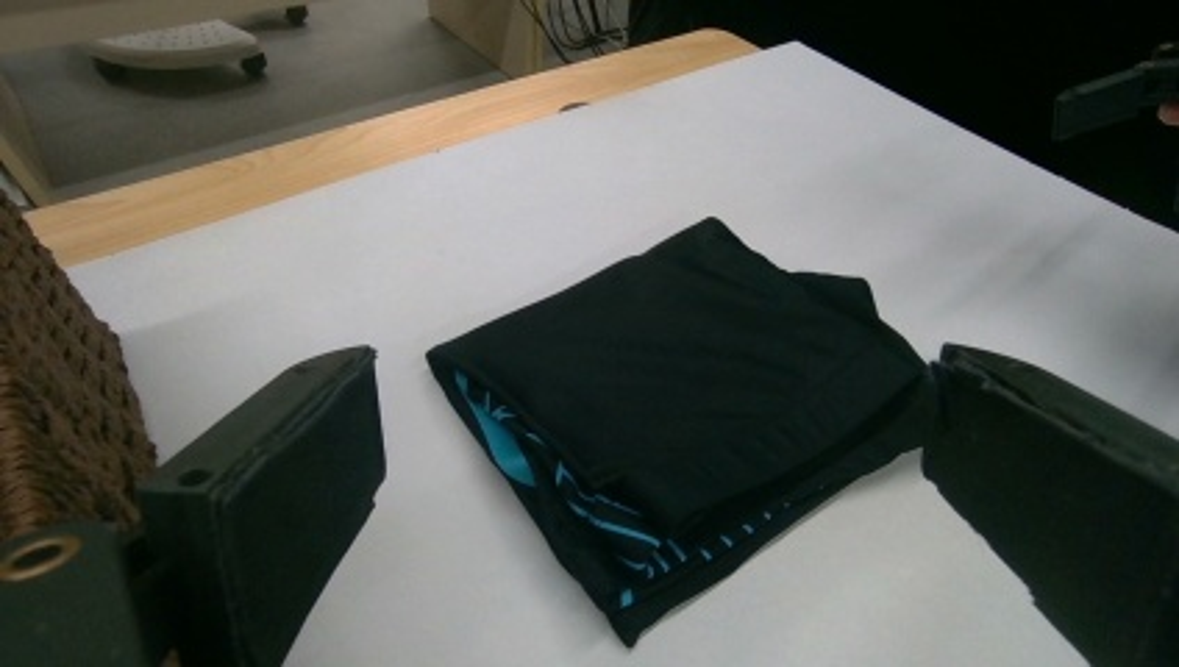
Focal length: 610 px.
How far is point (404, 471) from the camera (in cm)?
26.1
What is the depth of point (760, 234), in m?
0.390
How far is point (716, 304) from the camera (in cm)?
30.8
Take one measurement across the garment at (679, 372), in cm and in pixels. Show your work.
Real span ≈ 15.8 cm
Edge pixels: (606, 266), (786, 527)
Apparent span = √((786 - 606)² + (527 - 266)²) = 317 px
